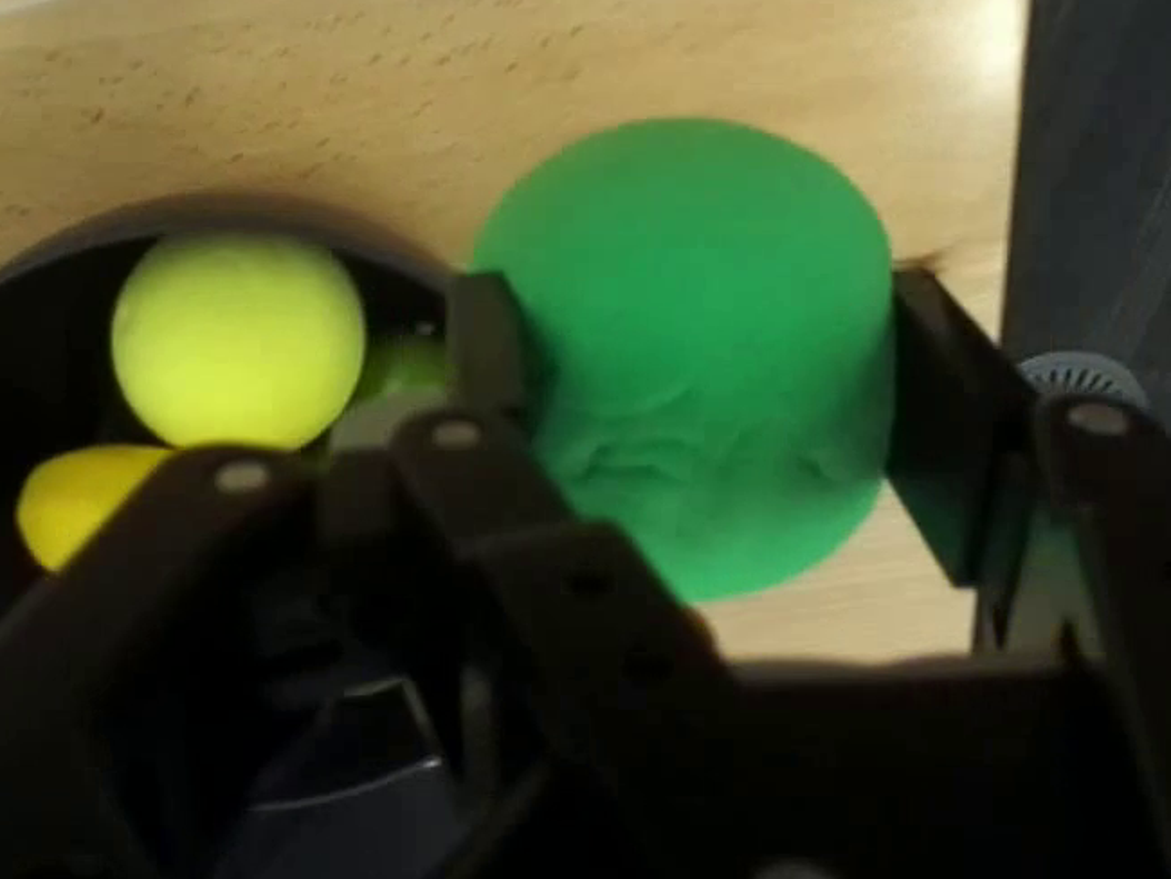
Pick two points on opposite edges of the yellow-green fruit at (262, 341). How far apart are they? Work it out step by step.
Real size ≈ 6.4 cm
Opposite edges: (112, 336), (364, 345)
Apparent size = √((364 − 112)² + (345 − 336)²) = 252 px
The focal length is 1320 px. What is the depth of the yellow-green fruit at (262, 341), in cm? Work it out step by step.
Depth = focal length × real size / apparent size = 1320 × 6.4 / 252 = 33.5 cm
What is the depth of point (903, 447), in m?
0.154
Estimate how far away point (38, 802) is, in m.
0.082
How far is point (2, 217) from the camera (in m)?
0.354
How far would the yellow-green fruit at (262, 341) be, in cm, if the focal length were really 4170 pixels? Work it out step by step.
Depth = focal length × real size / apparent size = 4170 × 6.4 / 252 = 105.9 cm
